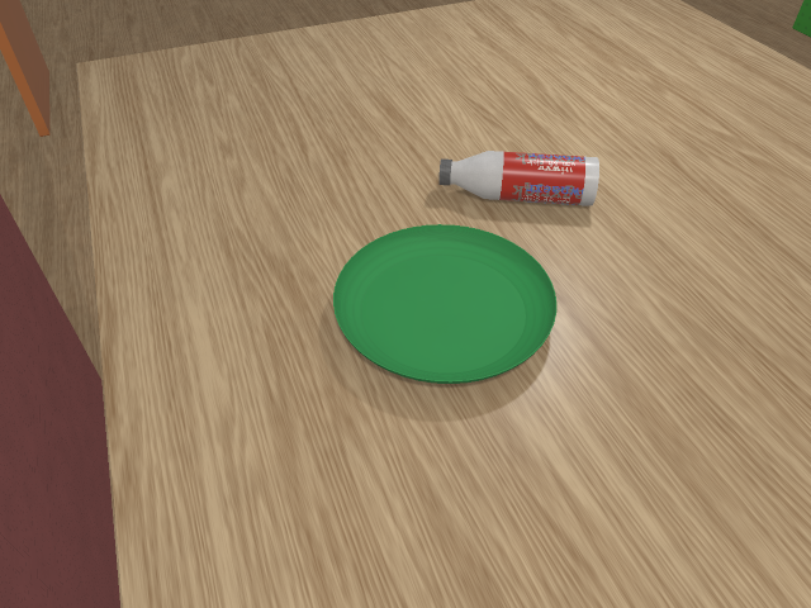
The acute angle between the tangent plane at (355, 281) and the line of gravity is 57 deg.
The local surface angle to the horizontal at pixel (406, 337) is 0 deg.
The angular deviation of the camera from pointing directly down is 45 deg.
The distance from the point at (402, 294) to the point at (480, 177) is 0.18 m.
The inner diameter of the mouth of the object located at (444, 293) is 0.21 m.
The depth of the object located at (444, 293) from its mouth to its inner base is 0.02 m.
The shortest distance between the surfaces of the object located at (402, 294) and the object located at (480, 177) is 0.07 m.
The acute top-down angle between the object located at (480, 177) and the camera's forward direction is 83 deg.
